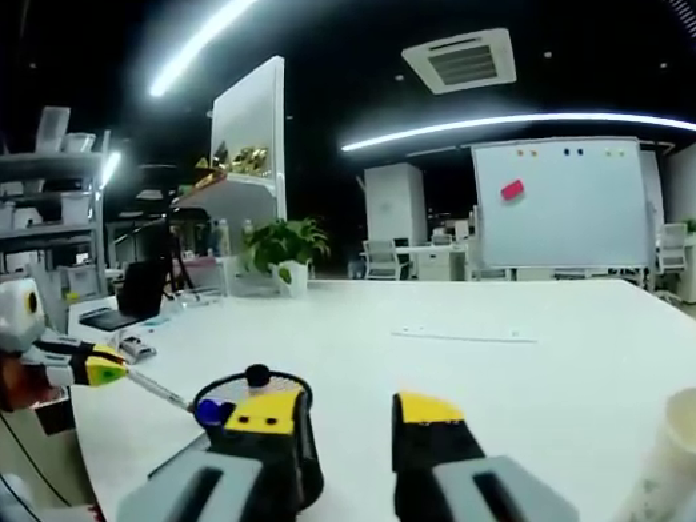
In the depth comparison of the surface at (516, 213) and the surface at (416, 223), the closer one is the surface at (516, 213).
Subtracting the depth of the surface at (530, 244) from that of the surface at (440, 161) gives 15.3ft.
A string stretched from the surface at (530, 244) to the surface at (440, 161) would measure 17.3ft.
The surface at (184, 417) is at a depth of 0.9ft.
Straight-line distance, the surface at (299, 189) to the surface at (416, 223): 8.5ft.
The camera's distance to the surface at (299, 189) comes out to 16.5ft.
The surface at (322, 284) has a depth from the camera of 4.5ft.
